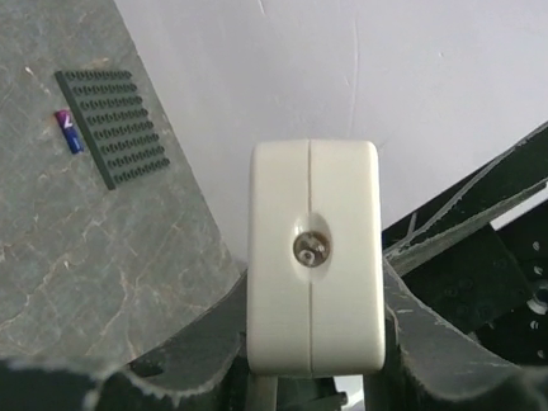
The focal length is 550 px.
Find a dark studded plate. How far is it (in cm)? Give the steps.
Location: (113, 127)
Opposite edges: (91, 70), (139, 176)
Size in pixels = √((139 - 91)² + (176 - 70)²) = 116 px
Physical size ≈ 12.4 cm
Distance from the camera = focal length · physical size / size in pixels = 550 · 12.4 / 116 = 58.8 cm
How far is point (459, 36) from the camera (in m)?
0.722
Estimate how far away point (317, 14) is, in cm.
73.8
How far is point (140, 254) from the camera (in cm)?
56.7
